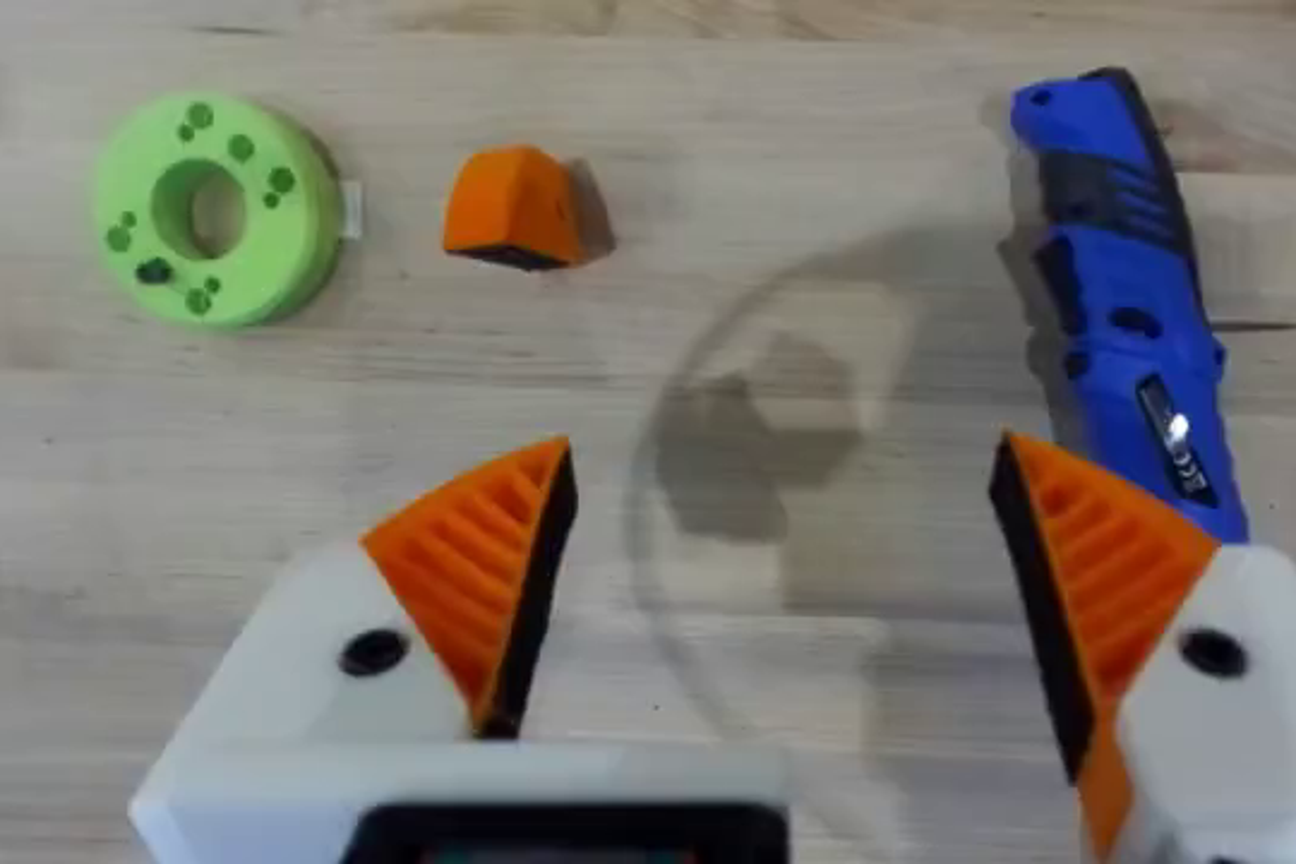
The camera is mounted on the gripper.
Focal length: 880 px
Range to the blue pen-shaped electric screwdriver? 11.9 inches.
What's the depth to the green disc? 12.9 inches.
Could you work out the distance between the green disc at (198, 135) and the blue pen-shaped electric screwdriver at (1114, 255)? 13.3 inches.
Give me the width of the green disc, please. 3.6 inches.
